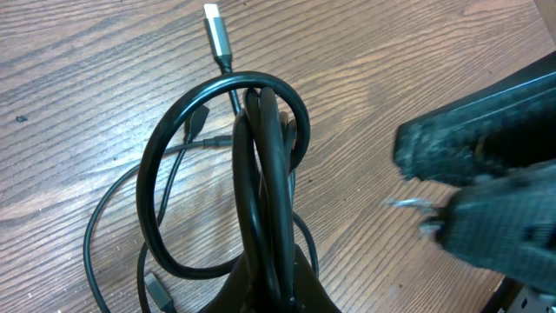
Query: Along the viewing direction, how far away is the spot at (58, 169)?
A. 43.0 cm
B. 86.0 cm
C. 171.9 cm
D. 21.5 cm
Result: D
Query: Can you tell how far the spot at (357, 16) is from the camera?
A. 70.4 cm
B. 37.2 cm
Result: B
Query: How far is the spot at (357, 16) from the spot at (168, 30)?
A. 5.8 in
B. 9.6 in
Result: B
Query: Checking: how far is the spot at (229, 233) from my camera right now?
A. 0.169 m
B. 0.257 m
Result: B
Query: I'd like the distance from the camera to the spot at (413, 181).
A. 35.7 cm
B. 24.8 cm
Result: A
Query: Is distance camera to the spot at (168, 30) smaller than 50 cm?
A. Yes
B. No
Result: A
